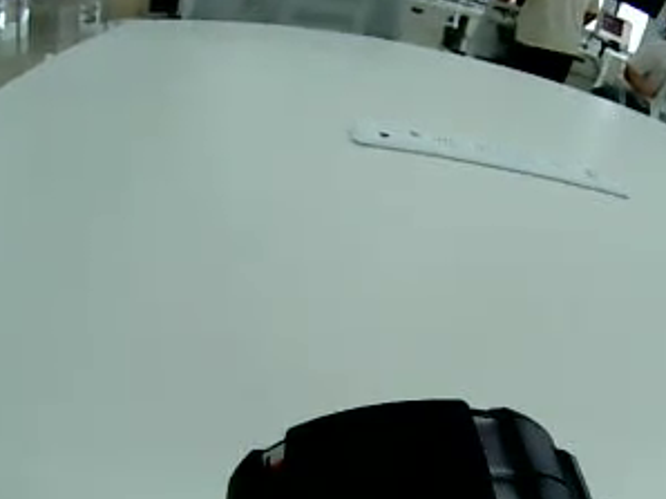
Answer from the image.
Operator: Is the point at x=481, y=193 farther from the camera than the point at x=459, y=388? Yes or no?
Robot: yes
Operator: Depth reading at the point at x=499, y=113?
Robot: roughly 59.0 cm
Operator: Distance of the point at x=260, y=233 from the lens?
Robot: roughly 27.6 cm
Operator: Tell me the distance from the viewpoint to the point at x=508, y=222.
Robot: roughly 33.4 cm
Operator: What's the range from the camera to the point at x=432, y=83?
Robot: roughly 64.7 cm
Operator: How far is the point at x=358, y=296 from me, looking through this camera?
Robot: roughly 24.2 cm
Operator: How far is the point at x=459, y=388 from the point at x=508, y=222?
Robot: roughly 17.5 cm
